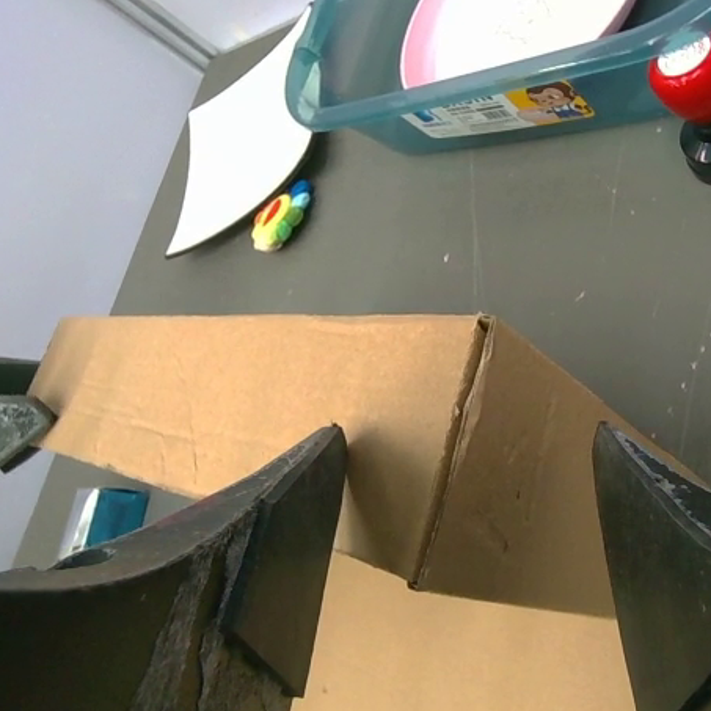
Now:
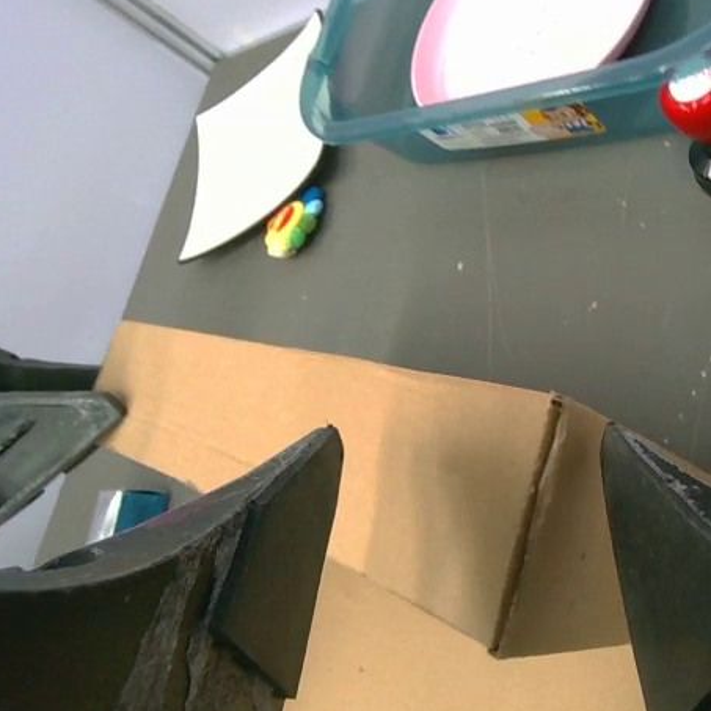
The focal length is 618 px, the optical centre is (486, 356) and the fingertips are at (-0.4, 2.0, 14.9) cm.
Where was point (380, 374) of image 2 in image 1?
[313, 325]
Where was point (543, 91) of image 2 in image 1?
[529, 69]
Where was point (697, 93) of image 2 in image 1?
[686, 67]
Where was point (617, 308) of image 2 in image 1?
[606, 298]
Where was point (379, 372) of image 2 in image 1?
[311, 323]
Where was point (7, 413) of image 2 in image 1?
out of view
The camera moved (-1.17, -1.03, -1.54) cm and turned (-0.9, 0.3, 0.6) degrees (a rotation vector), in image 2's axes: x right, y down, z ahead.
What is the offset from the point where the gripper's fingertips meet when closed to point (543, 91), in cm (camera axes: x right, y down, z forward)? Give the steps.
In image 1: (529, 69)
Lens distortion: small
Corrected for the turn = (529, 69) rotated by (0.9, -0.3, -0.6) degrees = (523, 57)
Shift in y = 57 − 91 = -34 px
Pixels from centre = 57 − 356 = -299 px
Depth = (focal length × move down − pixels from centre × move ahead) / shift = (618 × (-1.03) − (-299) × (-1.54)) / (-34) = (-636.54 − 460.46) / (-34) = -1097 / (-34) = 32.3 cm
Right of the camera = (x − centre x) × depth / focal length = (543 − 486) × 32.3 / 618 = 3.0 cm
Down from the camera = (y − centre y) × depth / focal length = (91 − 356) × 32.3 / 618 = -13.9 cm
From the fingertips = (right, down, depth) − fingertips = (3.0, -13.9, 32.3) − (-0.4, 2.0, 14.9) = (3.4, -15.9, 17.4) cm
If I closed now, would that point be between the fingertips? no
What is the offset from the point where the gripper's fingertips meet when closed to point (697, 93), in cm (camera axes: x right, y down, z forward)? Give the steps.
In image 1: (686, 67)
Lens distortion: small
Corrected for the turn = (686, 67) rotated by (0.9, -0.3, -0.6) degrees = (681, 53)
Shift in y = 53 − 93 = -40 px
Pixels from centre = 53 − 356 = -303 px
Depth = (focal length × move down − pixels from centre × move ahead) / shift = (618 × (-1.03) − (-303) × (-1.54)) / (-40) = (-636.54 − 466.62) / (-40) = -1103.16 / (-40) = 27.6 cm
Right of the camera ≈ 9.5 cm
Down from the camera ≈ -11.9 cm
From the fingertips = (right, down, depth) − fingertips = (9.5, -11.9, 27.6) − (-0.4, 2.0, 14.9) = (9.9, -13.9, 12.7) cm
If I closed now, would that point be between the fingertips? no
